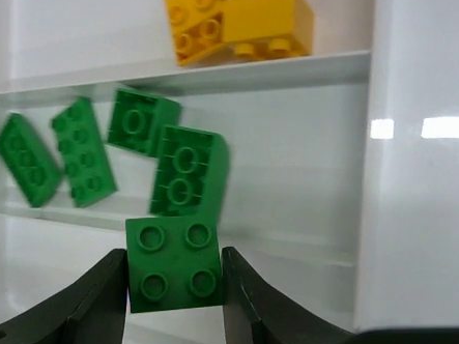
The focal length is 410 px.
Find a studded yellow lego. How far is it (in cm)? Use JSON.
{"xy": [281, 27], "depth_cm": 16.6}
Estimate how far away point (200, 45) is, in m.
0.202
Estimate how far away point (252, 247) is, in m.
0.209
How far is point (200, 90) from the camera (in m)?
0.214
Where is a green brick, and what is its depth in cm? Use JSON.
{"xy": [32, 165], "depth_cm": 28.2}
